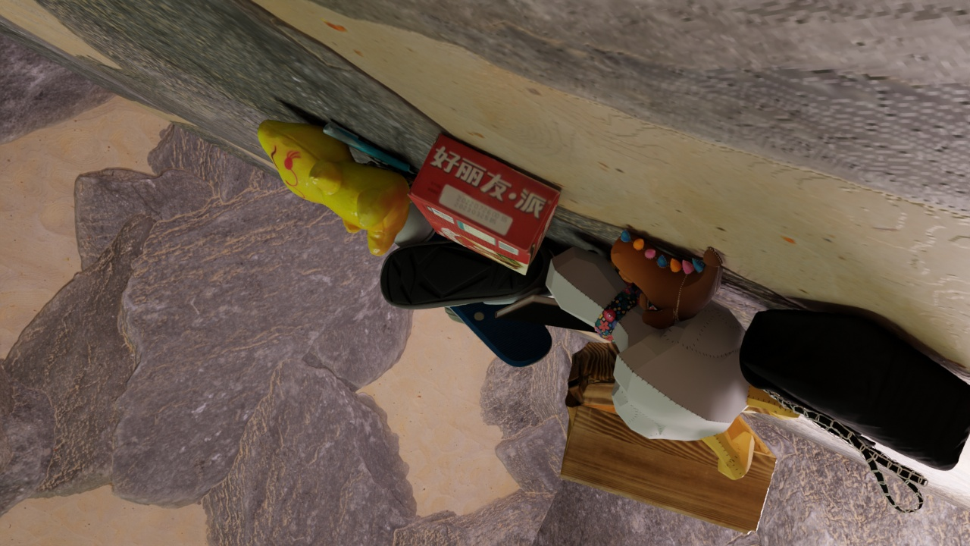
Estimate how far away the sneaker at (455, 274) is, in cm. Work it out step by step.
Edges: (379, 278), (548, 267)
Real span across the view ≈ 23.2 cm
Span in the image = √((548 − 379)² + (278 − 267)²) = 169 px
Focal length ≈ 700 px
Distance = focal length × real span ÷ span in the image = 700 × 23.2 ÷ 169 = 96.1 cm
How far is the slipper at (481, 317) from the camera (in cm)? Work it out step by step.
Edges: (448, 315), (551, 255)
Real span across the view ≈ 17.6 cm
Span in the image = √((551 − 448)² + (315 − 255)²) = 119 px
Distance = focal length × real span ÷ span in the image = 700 × 17.6 ÷ 119 = 103.5 cm
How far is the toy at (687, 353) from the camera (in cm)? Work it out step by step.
Edges: (599, 256), (734, 479)
Real span across the view ≈ 24.7 cm
Span in the image = √((734 − 599)² + (479 − 256)²) = 261 px
Distance = focal length × real span ÷ span in the image = 700 × 24.7 ÷ 261 = 66.2 cm
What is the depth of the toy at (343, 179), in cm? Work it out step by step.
Edges: (263, 120), (402, 229)
Real span across the view ≈ 20.8 cm
Span in the image = √((402 − 263)² + (229 − 120)²) = 177 px
Distance = focal length × real span ÷ span in the image = 700 × 20.8 ÷ 177 = 82.3 cm
